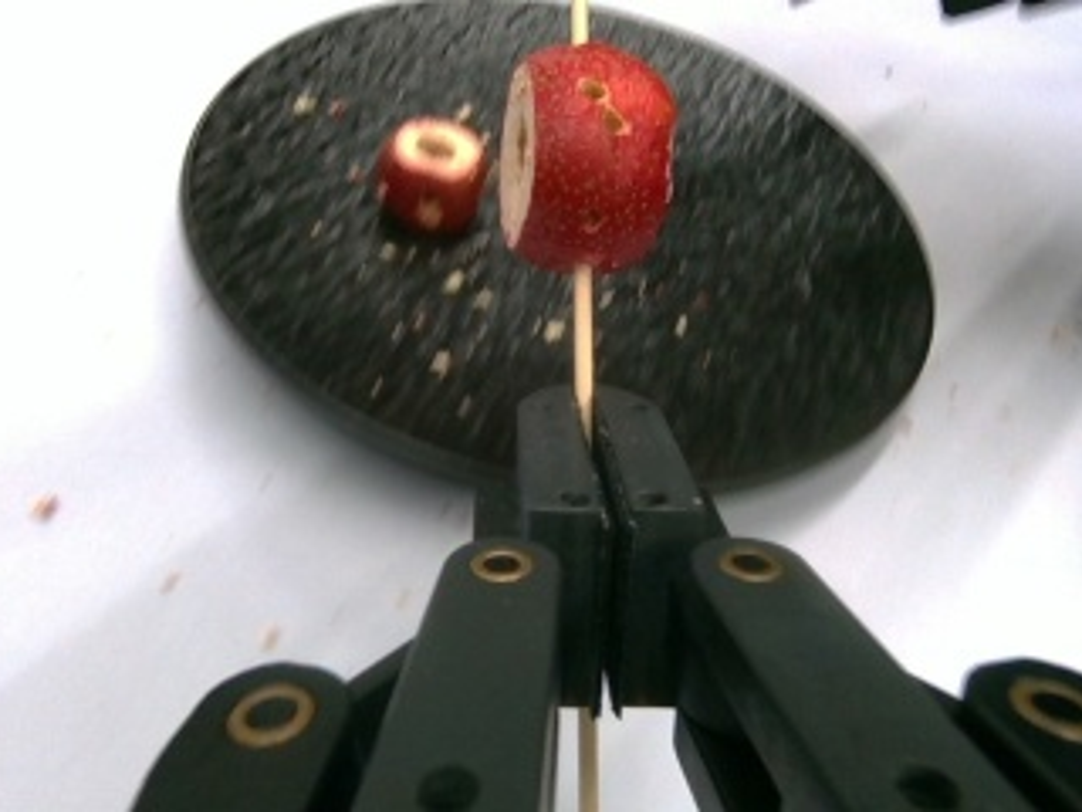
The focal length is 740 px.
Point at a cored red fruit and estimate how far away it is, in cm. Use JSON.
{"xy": [431, 160], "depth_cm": 19.2}
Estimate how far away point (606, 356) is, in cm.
18.6
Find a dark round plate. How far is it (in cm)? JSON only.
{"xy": [762, 329], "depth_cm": 19.7}
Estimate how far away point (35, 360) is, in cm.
17.3
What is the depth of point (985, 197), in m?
0.276
